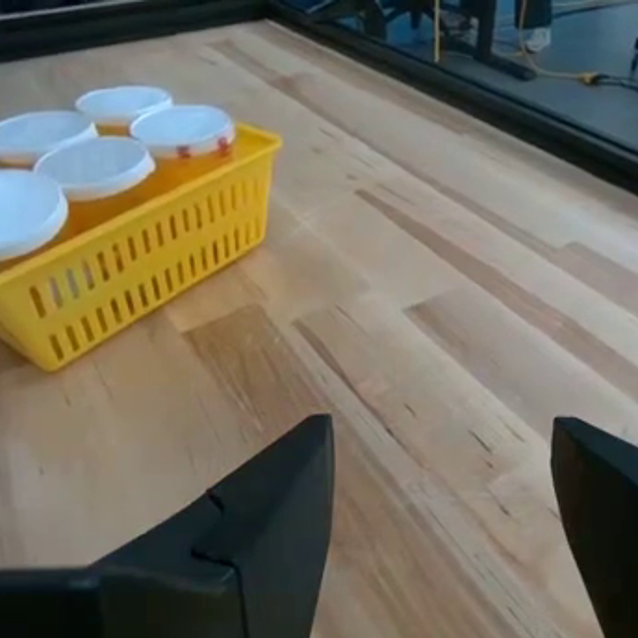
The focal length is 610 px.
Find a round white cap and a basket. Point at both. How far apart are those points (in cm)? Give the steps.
Round white cap: pixel (101, 165), depth ~ 23.9 cm
Basket: pixel (76, 293), depth ~ 23.2 cm
Difference across the image ~ 5.2 cm
Depth difference = 23.9 - 23.2 = 0.7 cm
Total distance = sqrt(difference across the image**2 + depth difference**2) = sqrt(5.2**2 + 0.7**2) = 5.2 cm
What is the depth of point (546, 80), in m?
3.023
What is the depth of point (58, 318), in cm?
23.0
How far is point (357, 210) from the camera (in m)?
0.353
